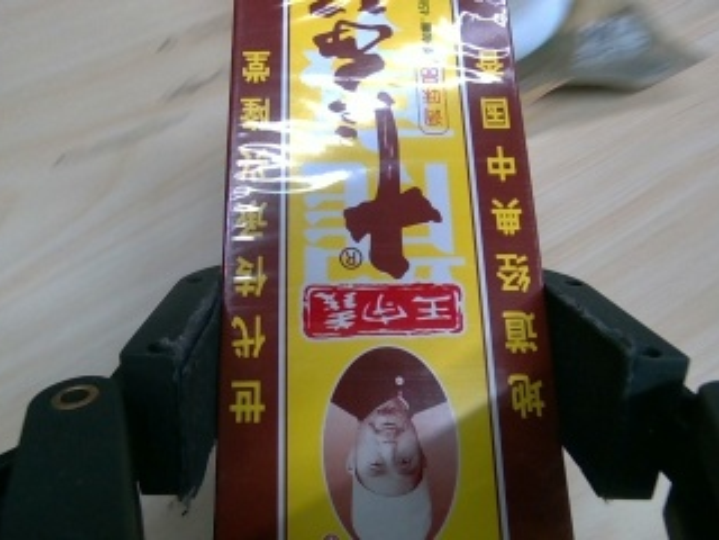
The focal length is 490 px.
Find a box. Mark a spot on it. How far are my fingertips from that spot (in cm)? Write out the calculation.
Where the fingertips would meet: at (376, 302), depth ≈ 11.4 cm
Box: at (389, 444), depth ≈ 7.7 cm
Forward = object depth - fingertip depth = 7.7 - 11.4 = -3.7 cm
Right of the fingertips ≈ -0.1 cm
Down from the fingertips ≈ 2.0 cm
Straight-line distance = sqrt(forward^2 + right^2 + down^2) = sqrt((-3.7)^2 + (-0.1)^2 + 2.0^2) = 4.2 cm
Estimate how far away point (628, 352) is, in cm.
6.6
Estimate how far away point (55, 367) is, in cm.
14.5
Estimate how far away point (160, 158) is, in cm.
17.3
